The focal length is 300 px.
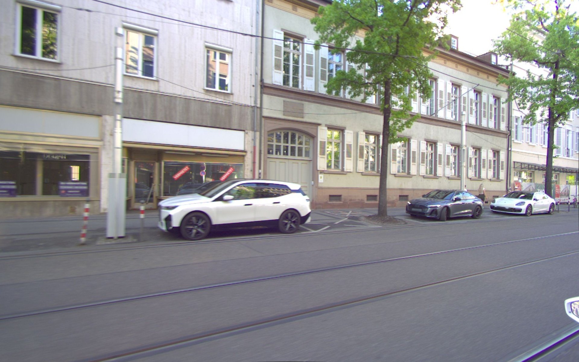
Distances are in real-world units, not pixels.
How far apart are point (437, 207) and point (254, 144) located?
9207 mm

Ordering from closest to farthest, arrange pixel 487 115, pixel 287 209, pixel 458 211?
pixel 287 209 → pixel 458 211 → pixel 487 115

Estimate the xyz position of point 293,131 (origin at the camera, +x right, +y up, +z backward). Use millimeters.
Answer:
(121, 2691, -16263)

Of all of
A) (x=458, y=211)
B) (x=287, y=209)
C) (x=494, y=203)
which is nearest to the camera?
(x=287, y=209)

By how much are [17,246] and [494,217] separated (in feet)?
61.9

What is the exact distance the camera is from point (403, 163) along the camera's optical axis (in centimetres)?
2052

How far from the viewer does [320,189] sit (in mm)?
16684

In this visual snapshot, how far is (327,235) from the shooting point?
9.05 m

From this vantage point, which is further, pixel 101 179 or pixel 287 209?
pixel 101 179

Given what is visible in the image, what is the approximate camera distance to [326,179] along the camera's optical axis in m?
17.0

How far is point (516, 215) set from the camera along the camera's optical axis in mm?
16180

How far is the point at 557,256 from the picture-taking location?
652 centimetres

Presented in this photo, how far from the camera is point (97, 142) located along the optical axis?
11.5m

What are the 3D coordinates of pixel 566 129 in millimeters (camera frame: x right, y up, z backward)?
(30933, 5764, -33394)

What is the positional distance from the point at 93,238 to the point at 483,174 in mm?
27662

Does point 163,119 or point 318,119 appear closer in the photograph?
point 163,119

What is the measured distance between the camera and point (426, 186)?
841 inches

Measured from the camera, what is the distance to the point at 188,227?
8.21 metres

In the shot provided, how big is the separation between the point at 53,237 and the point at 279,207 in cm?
614

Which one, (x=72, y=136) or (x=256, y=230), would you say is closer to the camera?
(x=256, y=230)

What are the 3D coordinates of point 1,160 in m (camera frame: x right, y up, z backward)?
(-15.94, 1.22, -16.30)

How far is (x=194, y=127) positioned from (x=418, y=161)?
1525 cm

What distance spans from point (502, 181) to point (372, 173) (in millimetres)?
15877
